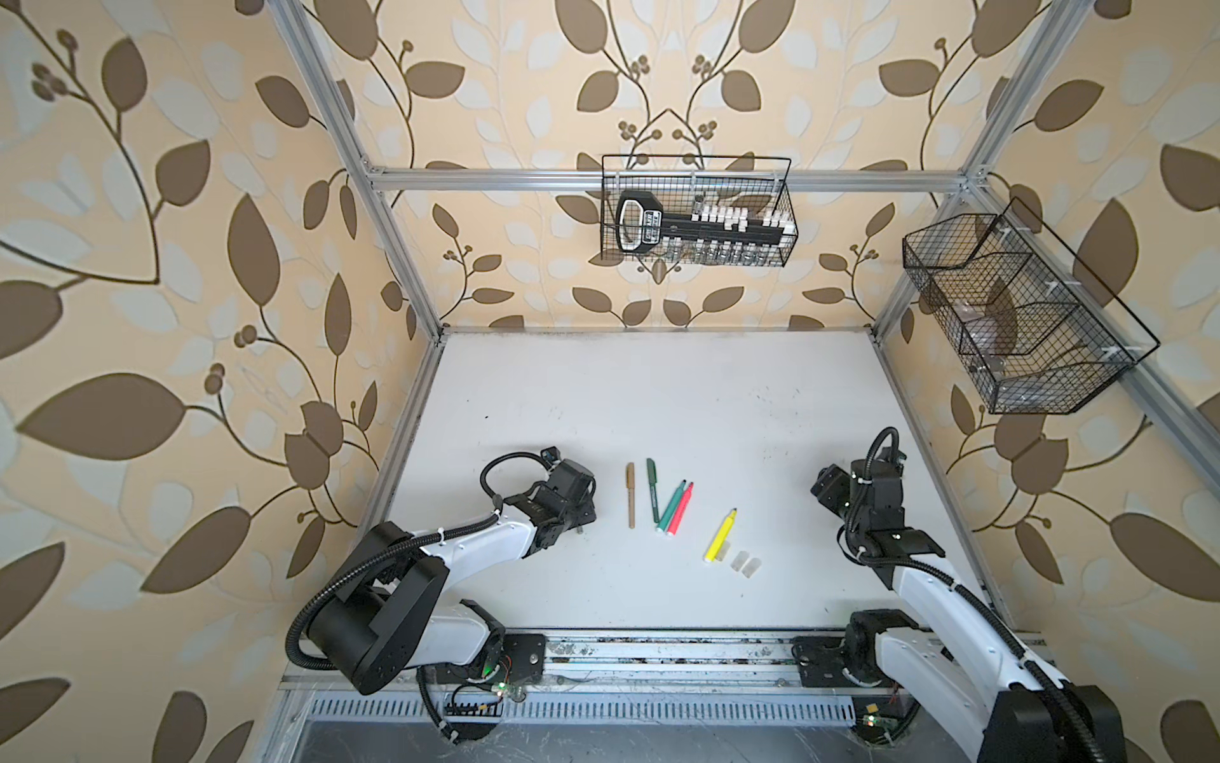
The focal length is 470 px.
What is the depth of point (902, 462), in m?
0.743
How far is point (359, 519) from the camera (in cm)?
95.4
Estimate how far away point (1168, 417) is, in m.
0.565
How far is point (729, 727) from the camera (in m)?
0.705
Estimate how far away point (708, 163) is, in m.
0.923
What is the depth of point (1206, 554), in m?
0.554
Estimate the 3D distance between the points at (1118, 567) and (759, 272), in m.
0.797
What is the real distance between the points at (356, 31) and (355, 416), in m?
0.673
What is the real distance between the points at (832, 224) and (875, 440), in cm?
56.7
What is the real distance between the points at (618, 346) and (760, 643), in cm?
73.6
